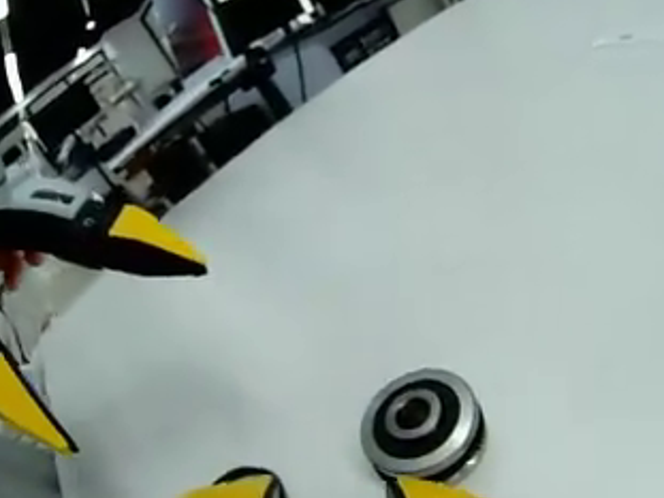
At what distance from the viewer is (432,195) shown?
28.9 centimetres

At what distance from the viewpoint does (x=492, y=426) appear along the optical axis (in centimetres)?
14.6

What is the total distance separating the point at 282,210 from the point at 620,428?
0.320 metres

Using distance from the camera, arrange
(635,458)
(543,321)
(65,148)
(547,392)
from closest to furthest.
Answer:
(635,458) → (547,392) → (543,321) → (65,148)

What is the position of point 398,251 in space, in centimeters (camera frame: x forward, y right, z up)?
(26.0, 3.8, -0.1)

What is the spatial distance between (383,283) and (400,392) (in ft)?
0.311

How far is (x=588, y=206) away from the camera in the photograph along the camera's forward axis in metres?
0.207

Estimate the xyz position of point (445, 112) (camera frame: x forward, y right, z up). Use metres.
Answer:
(0.393, 0.104, 0.126)

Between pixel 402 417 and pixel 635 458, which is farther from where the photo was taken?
pixel 402 417

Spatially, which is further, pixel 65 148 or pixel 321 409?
pixel 65 148

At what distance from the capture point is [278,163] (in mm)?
511

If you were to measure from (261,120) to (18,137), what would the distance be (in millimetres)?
3554

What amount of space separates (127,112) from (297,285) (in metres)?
3.971

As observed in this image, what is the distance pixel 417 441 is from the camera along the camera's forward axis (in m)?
0.135

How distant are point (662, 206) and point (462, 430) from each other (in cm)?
15.1

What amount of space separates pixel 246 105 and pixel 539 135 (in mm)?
2048

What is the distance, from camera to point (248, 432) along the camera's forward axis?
200 mm

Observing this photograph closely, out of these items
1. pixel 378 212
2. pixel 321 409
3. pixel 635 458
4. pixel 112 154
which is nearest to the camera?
pixel 635 458

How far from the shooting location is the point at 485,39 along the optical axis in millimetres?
537

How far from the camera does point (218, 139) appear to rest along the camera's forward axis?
2376mm

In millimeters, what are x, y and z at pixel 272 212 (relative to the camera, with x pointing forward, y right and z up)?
(401, -53, 32)

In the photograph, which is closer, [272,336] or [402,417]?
[402,417]

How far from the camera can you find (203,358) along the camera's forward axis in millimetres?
270
